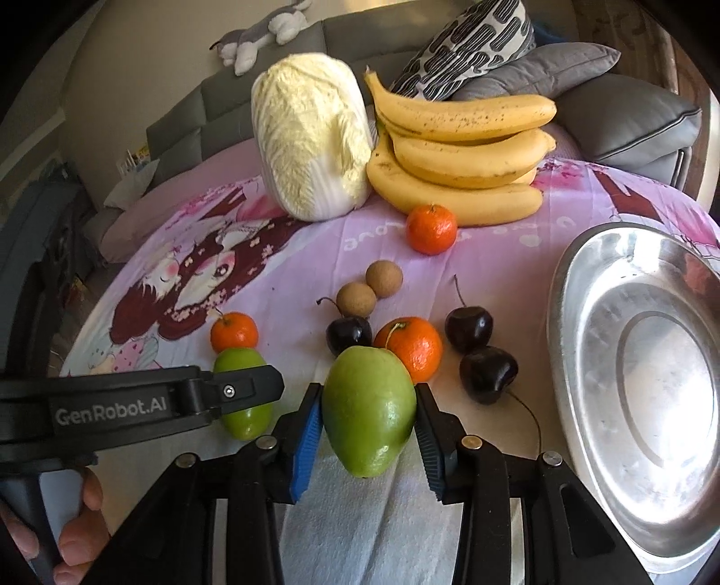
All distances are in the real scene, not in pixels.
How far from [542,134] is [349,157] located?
195 mm

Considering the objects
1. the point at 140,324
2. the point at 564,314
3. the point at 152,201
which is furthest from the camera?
the point at 152,201

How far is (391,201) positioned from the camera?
233mm

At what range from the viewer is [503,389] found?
117 mm

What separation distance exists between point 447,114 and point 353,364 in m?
0.212

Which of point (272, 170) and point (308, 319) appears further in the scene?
point (272, 170)

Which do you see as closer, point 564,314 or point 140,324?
point 564,314

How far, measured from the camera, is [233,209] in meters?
0.369

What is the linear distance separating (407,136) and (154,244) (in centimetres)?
47.0

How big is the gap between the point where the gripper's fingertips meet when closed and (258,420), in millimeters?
59

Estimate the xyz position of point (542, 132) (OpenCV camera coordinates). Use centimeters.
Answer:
(17.5, -18.2, 18.5)

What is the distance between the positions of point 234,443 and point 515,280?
21.3 cm

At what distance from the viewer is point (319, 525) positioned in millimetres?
107

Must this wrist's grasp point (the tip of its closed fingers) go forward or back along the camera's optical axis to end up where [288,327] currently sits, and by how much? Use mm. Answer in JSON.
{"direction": "forward", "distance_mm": 65}

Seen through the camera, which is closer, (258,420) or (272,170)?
(258,420)

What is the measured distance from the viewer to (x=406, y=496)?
0.356 feet

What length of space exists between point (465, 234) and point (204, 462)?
22.9 centimetres

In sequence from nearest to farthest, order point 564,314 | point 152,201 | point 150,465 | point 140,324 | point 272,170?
1. point 564,314
2. point 150,465
3. point 272,170
4. point 140,324
5. point 152,201

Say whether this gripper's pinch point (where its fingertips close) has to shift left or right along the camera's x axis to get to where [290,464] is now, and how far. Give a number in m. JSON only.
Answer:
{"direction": "left", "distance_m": 0.022}

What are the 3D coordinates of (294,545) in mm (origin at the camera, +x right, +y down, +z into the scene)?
(-36, 115, 101)

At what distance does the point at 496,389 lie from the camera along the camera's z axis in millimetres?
116

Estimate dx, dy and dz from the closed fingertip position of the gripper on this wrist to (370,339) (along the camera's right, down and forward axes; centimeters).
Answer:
(0.2, -2.3, 3.5)

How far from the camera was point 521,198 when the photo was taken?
202 millimetres

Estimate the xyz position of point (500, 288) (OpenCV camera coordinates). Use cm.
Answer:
(9.1, -1.9, 16.9)

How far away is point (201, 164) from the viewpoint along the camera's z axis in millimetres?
962

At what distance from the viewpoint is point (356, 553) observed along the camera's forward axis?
95 mm

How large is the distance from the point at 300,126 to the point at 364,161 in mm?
61
